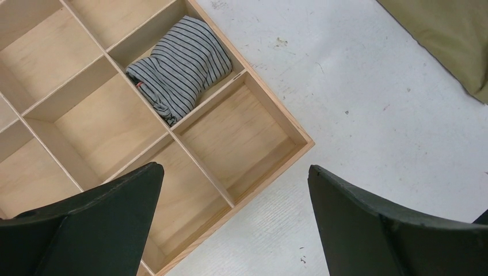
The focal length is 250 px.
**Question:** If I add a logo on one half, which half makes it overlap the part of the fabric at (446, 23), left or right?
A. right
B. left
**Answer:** A

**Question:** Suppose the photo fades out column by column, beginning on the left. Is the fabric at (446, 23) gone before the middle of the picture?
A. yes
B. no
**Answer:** B

